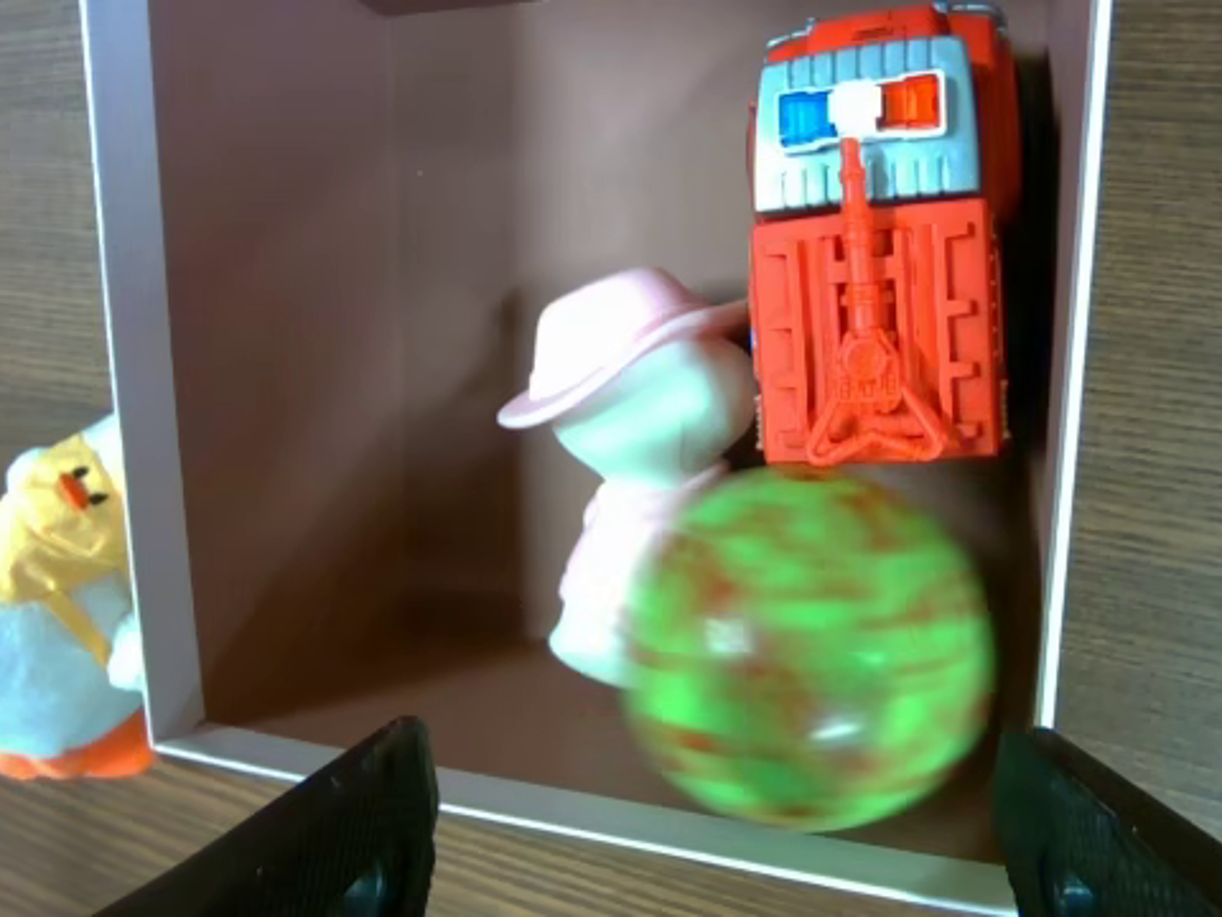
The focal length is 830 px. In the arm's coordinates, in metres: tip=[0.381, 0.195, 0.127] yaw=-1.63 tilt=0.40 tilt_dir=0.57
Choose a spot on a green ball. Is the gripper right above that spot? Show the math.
Green ball: at (808, 689)
Going straight down, the gripper lands at: (806, 625)
Offset right in the image ≈ 0.001 m
Offset up in the image ≈ -0.010 m
Image right, in the arm's axes = (cos(yaw), sin(yaw)) = (cos(-1.63), sin(-1.63)) = (-0.059, -0.998)
Image up, in the arm's axes = (-sin(yaw), cos(yaw)) = (0.998, -0.059)
Move = offset right × image right + offset up × image up = 0.001 × (-0.059, -0.998) + (-0.010) × (0.998, -0.059) = (-0.010, 0.000) m
New position = tip + move = (0.381, 0.195) + (-0.010, 0.000) = (0.371, 0.195) m
Length of the move = √((-0.010)² + 0.000²) = 0.010 m
Lined up (within 0.02 m)? 0.010 < 0.02, so yes
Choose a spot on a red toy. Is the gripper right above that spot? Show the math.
Red toy: at (887, 118)
Going straight down, the gripper lands at: (806, 625)
Offset right in the image ≈ 0.011 m
Offset up in the image ≈ 0.089 m
Image right, in the arm's axes = (cos(yaw), sin(yaw)) = (cos(-1.63), sin(-1.63)) = (-0.059, -0.998)
Image up, in the arm's axes = (-sin(yaw), cos(yaw)) = (0.998, -0.059)
Move = offset right × image right + offset up × image up = 0.011 × (-0.059, -0.998) + 0.089 × (0.998, -0.059) = (0.088, -0.016) m
New position = tip + move = (0.381, 0.195) + (0.088, -0.016) = (0.469, 0.179) m
Length of the move = √(0.088² + (-0.016)²) = 0.089 m
Lined up (within 0.02 m)? 0.089 ≥ 0.02, so no
